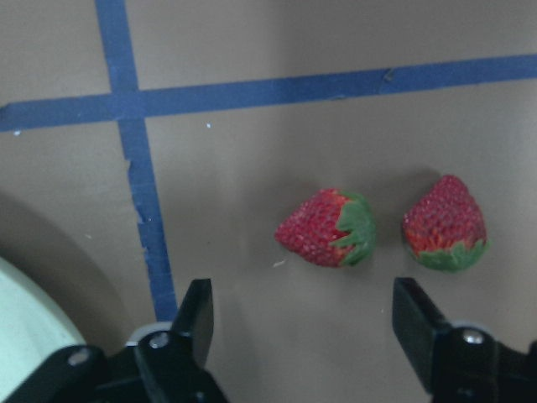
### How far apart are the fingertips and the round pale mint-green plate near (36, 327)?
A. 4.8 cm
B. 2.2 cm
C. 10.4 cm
C

